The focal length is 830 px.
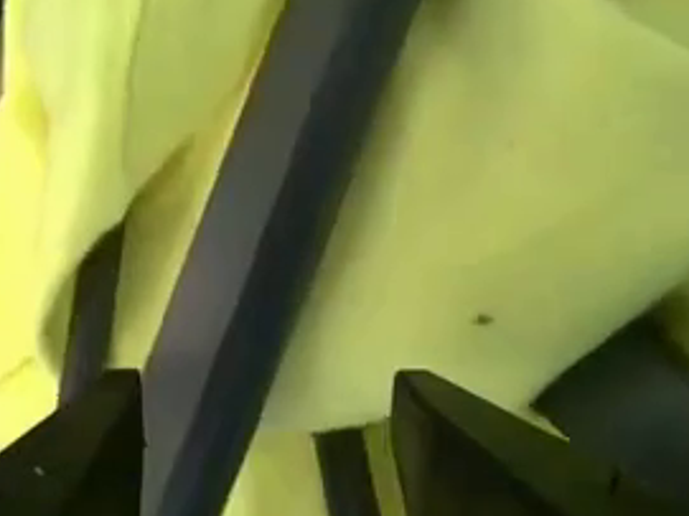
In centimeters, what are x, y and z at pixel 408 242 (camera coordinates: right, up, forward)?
(0.9, 0.2, 13.4)

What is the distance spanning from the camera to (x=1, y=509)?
6.2 cm

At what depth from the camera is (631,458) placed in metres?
0.13

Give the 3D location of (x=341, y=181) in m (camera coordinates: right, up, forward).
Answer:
(-0.001, 0.011, 0.125)

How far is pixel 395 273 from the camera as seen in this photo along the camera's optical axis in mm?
135

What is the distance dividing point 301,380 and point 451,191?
40 millimetres

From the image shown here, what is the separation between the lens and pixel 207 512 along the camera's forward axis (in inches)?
4.93

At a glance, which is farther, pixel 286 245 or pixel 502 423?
pixel 286 245

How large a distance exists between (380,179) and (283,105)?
19 millimetres

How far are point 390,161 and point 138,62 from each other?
45mm

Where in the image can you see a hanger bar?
[265, 242]

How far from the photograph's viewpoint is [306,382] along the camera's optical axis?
0.460ft

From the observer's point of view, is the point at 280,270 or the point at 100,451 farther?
the point at 280,270

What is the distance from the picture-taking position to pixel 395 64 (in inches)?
4.90

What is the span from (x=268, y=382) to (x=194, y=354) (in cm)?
1.2

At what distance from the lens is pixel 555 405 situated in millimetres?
145

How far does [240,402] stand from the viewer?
0.12 metres
